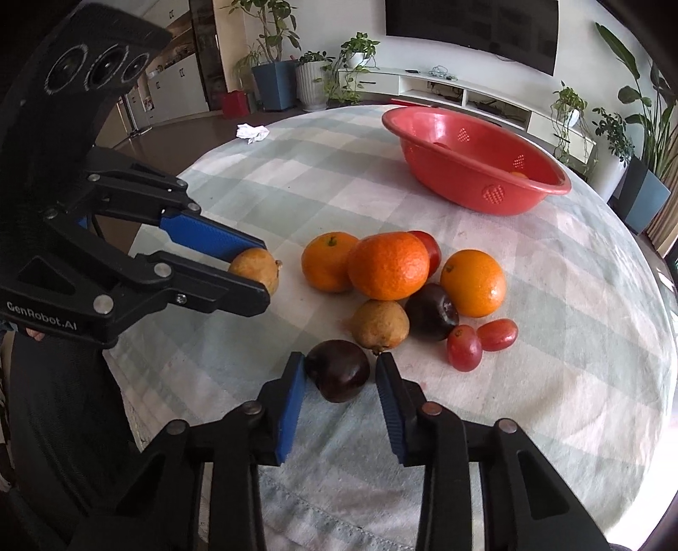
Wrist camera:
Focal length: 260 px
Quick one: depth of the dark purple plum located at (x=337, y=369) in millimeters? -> 107
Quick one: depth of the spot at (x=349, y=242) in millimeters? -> 142
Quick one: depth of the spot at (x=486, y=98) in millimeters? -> 1346
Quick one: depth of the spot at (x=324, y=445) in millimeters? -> 104
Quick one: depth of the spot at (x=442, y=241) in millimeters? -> 182
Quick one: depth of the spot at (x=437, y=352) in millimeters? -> 132
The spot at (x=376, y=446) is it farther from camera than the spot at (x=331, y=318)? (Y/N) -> N
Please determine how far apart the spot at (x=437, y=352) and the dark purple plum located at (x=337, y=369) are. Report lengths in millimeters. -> 60
